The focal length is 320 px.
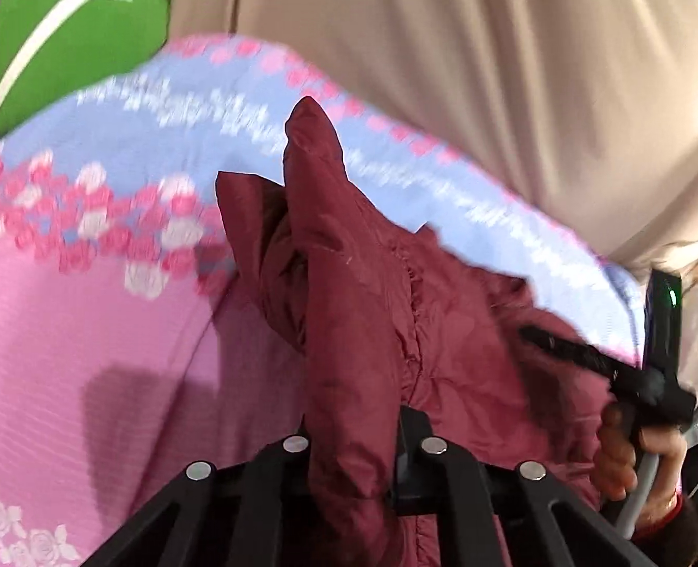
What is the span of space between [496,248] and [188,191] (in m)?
0.430

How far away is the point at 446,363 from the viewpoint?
241 mm

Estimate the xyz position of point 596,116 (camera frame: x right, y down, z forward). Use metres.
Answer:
(0.441, -0.313, 0.385)

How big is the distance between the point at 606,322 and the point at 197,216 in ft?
2.522

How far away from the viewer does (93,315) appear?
172 mm

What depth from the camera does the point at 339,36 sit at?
0.397m

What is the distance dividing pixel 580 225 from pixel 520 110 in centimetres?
34.6

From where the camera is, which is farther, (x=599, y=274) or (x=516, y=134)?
(x=599, y=274)

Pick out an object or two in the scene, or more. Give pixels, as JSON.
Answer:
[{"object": "dark red puffer jacket", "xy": [366, 301]}, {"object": "green cushion", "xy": [55, 41]}]

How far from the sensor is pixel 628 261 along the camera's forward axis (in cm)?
60.0

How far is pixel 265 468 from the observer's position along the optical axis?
0.070m

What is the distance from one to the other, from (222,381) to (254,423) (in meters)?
0.034

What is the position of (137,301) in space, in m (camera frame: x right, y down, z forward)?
(-0.156, 0.011, 0.196)

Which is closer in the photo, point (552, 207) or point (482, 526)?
point (482, 526)

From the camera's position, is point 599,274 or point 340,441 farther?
point 599,274

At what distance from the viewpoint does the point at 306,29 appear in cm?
39.1

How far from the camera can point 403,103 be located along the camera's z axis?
474 millimetres

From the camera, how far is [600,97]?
1.156 ft
